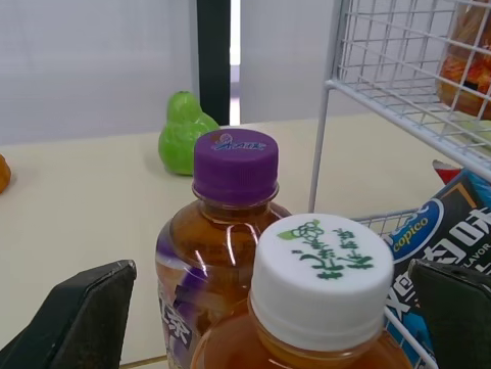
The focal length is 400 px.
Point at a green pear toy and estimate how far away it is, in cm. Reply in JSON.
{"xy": [185, 130], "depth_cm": 42.7}
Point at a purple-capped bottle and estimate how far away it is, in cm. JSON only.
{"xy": [224, 208], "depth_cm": 13.5}
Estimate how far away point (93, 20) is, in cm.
59.3
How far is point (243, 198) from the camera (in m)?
0.133
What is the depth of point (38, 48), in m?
0.586
